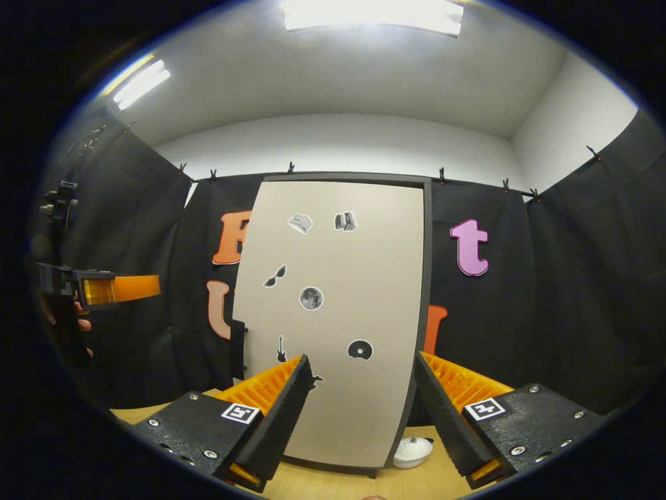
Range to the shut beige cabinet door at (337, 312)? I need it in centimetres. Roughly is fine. 43
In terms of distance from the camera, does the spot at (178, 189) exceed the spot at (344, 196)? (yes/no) Yes
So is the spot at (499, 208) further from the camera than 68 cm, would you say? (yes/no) Yes
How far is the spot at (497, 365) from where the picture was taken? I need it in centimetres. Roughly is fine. 68
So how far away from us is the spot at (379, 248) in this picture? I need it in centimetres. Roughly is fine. 46
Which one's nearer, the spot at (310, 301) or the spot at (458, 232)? spot at (310, 301)
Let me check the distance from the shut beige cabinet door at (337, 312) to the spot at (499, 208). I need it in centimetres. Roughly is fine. 110
